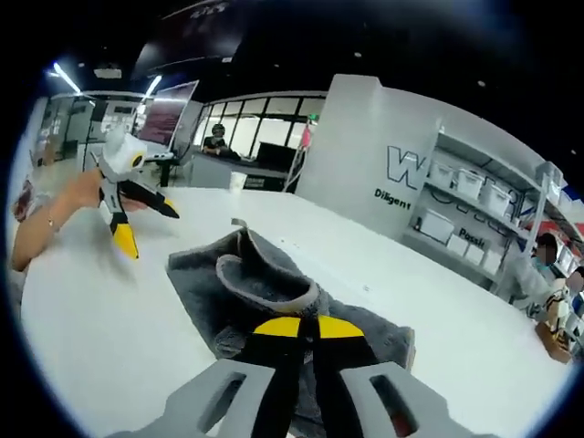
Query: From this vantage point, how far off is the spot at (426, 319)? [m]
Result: 0.310m
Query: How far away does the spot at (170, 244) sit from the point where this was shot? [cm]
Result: 30.0cm
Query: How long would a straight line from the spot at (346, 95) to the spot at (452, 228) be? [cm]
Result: 231.3cm
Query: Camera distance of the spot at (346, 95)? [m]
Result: 2.338m
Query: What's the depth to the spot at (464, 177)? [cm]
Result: 133.1cm
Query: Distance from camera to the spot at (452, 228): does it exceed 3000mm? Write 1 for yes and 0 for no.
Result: 0
